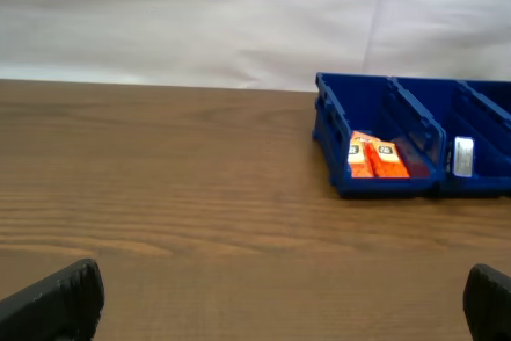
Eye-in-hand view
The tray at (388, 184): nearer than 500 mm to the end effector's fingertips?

yes

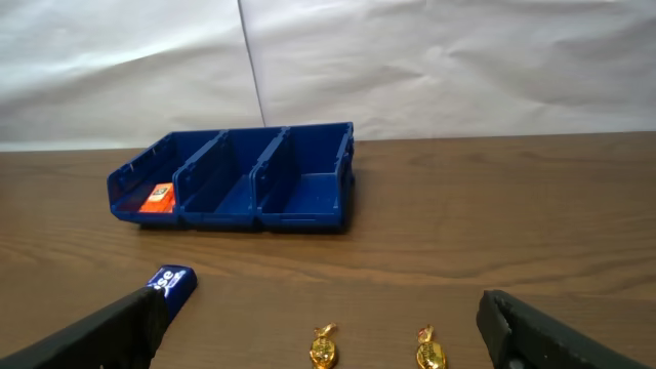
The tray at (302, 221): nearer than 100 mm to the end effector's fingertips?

no

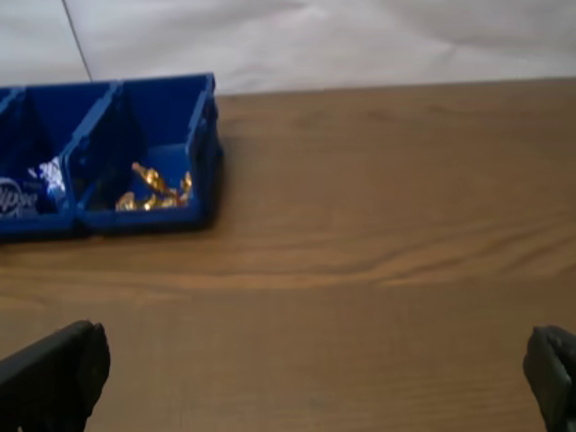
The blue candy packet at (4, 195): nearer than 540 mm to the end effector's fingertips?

yes

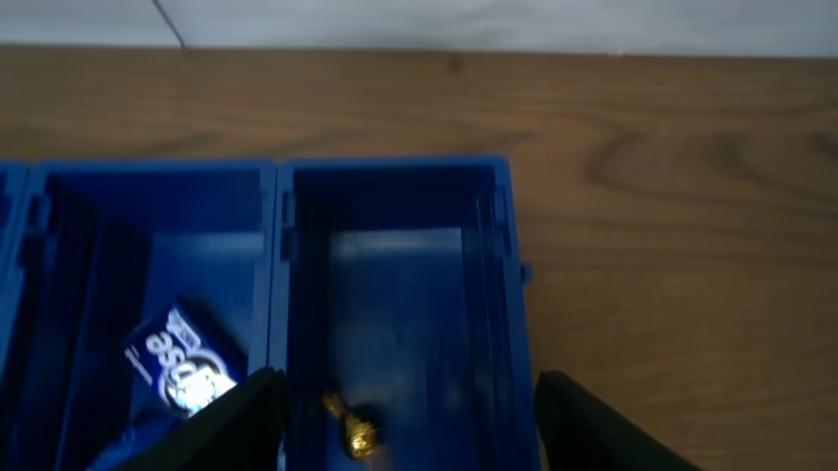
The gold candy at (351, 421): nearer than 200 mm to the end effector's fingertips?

yes

